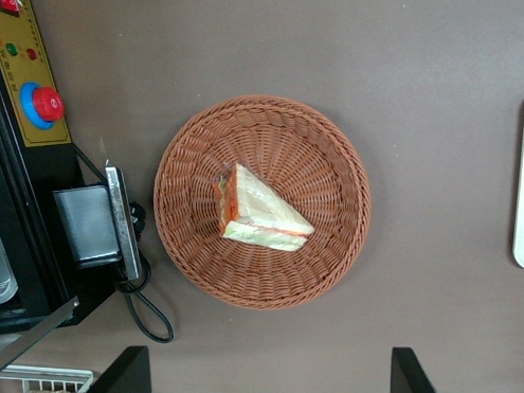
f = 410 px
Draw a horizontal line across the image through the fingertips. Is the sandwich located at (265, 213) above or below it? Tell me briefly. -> The sandwich located at (265, 213) appears above the fingertips in the image.
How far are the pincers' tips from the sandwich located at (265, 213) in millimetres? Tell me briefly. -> About 350 mm straight-line.
